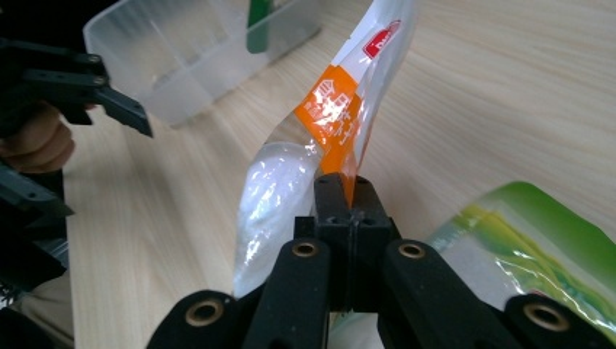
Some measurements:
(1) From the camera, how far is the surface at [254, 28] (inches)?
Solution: 12.4
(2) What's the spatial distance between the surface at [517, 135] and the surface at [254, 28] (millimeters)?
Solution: 252
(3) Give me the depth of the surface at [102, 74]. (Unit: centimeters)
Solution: 23.2
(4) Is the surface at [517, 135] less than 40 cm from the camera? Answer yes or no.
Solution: yes
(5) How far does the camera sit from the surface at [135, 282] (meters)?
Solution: 0.247
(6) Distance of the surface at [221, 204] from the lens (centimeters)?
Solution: 26.5
